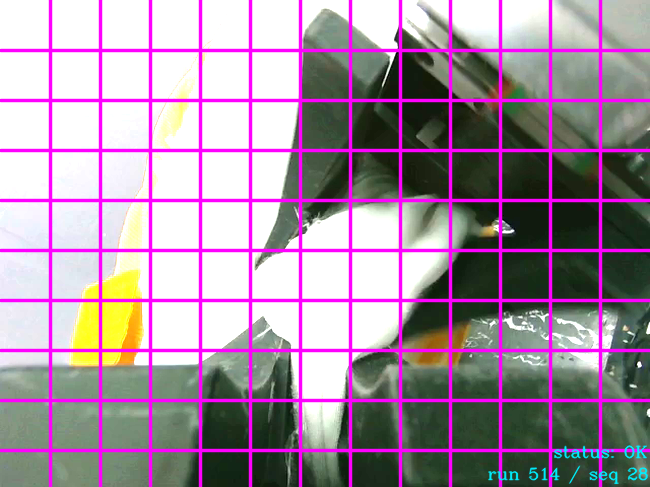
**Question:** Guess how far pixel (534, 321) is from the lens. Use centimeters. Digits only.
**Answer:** 49.3

